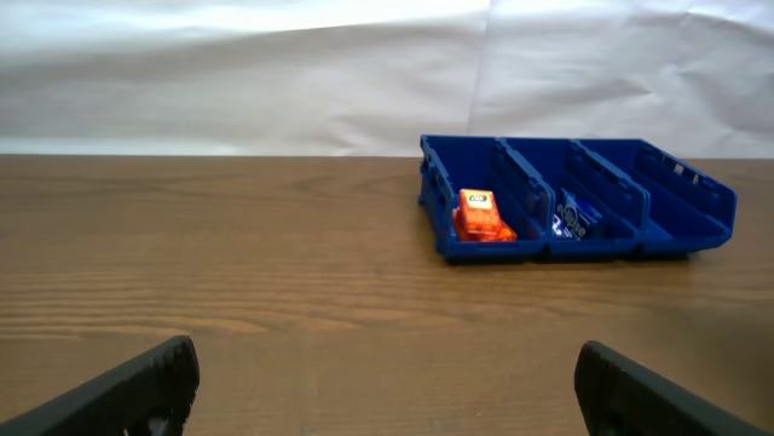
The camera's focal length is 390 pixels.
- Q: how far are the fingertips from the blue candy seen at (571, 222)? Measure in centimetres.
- 41.0 centimetres
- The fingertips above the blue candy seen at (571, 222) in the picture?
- no
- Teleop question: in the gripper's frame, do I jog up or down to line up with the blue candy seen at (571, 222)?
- down
